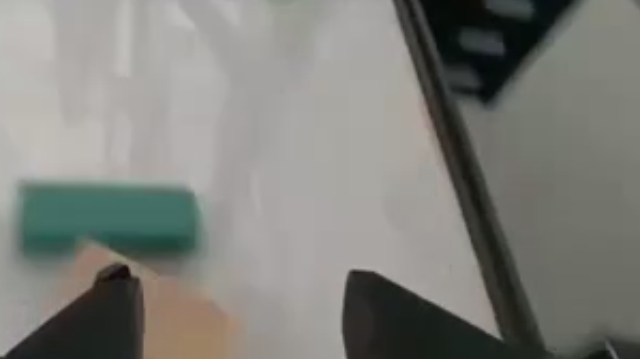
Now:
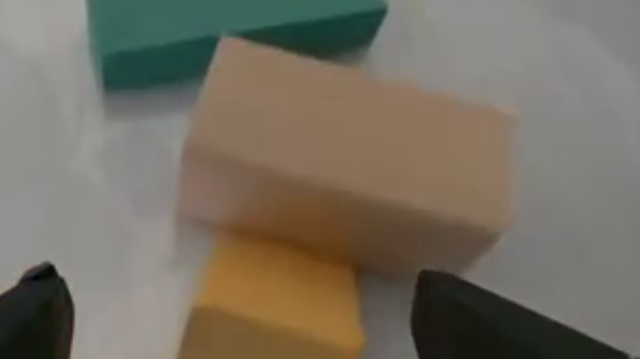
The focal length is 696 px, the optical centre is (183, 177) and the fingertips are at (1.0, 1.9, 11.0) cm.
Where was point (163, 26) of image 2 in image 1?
[64, 220]
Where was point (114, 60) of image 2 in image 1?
[29, 237]
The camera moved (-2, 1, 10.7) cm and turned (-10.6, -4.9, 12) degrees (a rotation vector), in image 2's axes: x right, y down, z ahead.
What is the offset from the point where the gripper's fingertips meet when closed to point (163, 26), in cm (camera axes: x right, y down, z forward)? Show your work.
In image 1: (64, 220)
Lens distortion: small
Without the rotation = (64, 220) rotated by (10.6, 4.9, -12) degrees = (122, 109)
Disparity in y = 109 - 26 = 83 px
Pixels from centre = 109 - 177 = -68 px
Depth = (focal length * move down - pixels from centre * move ahead) / disparity = (696 * 1 - (-68) * 10.7) / 83 = (696 - (-727.6)) / 83 = 1423.6 / 83 = 17.2 cm
Right of the camera = (x - centre x) * depth / focal length = (163 - 183) * 17.2 / 696 = -0.5 cm
Down from the camera = (y - centre y) * depth / focal length = (26 - 177) * 17.2 / 696 = -3.7 cm
From the fingertips = (right, down, depth) - fingertips = (-0.5, -3.7, 17.2) - (1.0, 1.9, 11.0) = (-1.5, -5.6, 6.2) cm
Between the fingers? no
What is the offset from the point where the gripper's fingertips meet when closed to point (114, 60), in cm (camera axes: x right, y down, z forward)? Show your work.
In image 1: (29, 237)
Lens distortion: small
Without the rotation = (29, 237) rotated by (10.6, 4.9, -12) degrees = (93, 133)
Disparity in y = 133 - 60 = 73 px
Pixels from centre = 133 - 177 = -44 px
Depth = (focal length * move down - pixels from centre * move ahead) / disparity = (696 * 1 - (-44) * 10.7) / 73 = (696 - (-470.8)) / 73 = 1166.8 / 73 = 16.0 cm
Right of the camera = (x - centre x) * depth / focal length = (114 - 183) * 16.0 / 696 = -1.6 cm
Down from the camera = (y - centre y) * depth / focal length = (60 - 177) * 16.0 / 696 = -2.7 cm
From the fingertips = (right, down, depth) - fingertips = (-1.6, -2.7, 16.0) - (1.0, 1.9, 11.0) = (-2.6, -4.6, 5.0) cm
Between the fingers? no
